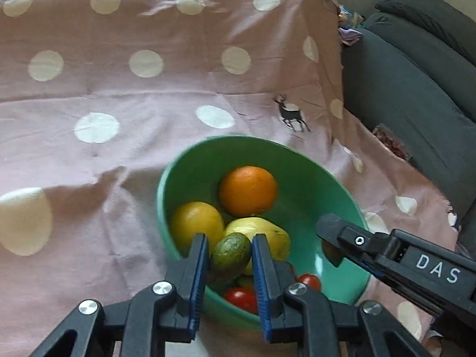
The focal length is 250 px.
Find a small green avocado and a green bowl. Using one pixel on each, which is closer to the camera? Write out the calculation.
Small green avocado: at (230, 258), depth ≈ 11.7 cm
Green bowl: at (336, 195), depth ≈ 26.3 cm
Depths: 11.7 < 26.3
Closer to the camera: small green avocado
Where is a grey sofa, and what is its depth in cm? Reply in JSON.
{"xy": [433, 78], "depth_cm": 56.2}
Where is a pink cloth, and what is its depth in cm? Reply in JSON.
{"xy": [71, 158], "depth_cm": 25.9}
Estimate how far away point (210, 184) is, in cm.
26.5
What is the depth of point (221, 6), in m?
0.49
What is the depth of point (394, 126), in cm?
55.4
